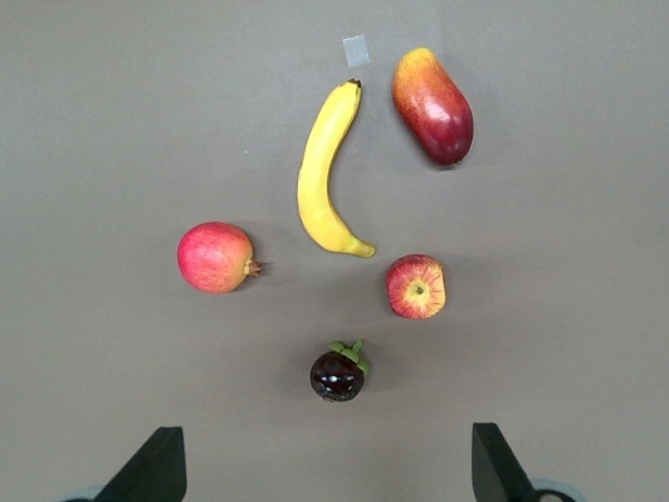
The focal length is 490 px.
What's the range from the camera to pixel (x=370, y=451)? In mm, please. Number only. 610
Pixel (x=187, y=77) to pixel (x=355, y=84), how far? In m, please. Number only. 0.184
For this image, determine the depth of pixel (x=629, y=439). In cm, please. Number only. 58.5
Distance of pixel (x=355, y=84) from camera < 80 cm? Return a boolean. True
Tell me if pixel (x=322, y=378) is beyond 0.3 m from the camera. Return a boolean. True
